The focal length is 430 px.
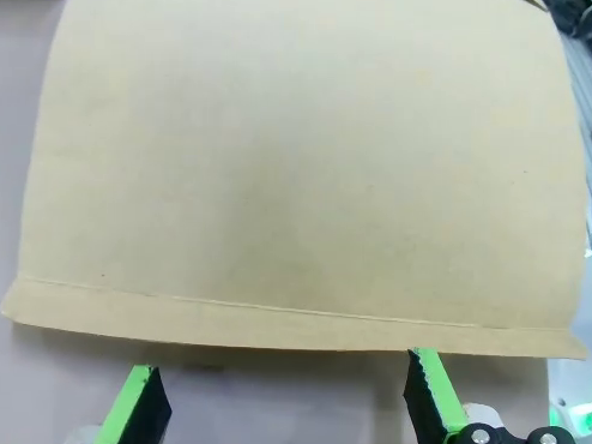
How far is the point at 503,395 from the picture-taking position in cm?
17.6

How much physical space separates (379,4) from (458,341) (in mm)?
138

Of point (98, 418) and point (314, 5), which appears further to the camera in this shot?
point (314, 5)

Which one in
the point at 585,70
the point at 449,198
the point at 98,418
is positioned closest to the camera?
the point at 98,418

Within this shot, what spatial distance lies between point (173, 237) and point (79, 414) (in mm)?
73

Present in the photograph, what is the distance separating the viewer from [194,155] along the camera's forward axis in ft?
0.461

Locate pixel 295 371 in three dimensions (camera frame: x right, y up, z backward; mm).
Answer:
(0, -57, -160)

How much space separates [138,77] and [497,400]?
201mm

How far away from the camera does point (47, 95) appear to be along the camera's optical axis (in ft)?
0.432

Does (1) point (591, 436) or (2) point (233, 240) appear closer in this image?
(2) point (233, 240)

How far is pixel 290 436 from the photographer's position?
0.147m

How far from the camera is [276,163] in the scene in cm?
14.6

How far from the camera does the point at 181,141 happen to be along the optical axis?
0.140 metres

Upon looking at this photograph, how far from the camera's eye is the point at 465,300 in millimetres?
155

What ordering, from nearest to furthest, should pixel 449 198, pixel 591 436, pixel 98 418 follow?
pixel 98 418 → pixel 449 198 → pixel 591 436

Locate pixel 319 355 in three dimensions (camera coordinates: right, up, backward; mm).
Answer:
(9, -52, -165)

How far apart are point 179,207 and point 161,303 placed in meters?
0.032

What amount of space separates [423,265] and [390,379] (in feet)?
0.168

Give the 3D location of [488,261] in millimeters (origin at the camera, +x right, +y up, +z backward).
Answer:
(75, -14, -158)

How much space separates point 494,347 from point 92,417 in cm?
14.9

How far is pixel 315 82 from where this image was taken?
15.1cm

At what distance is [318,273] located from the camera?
5.74 inches

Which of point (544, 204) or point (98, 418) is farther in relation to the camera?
point (544, 204)
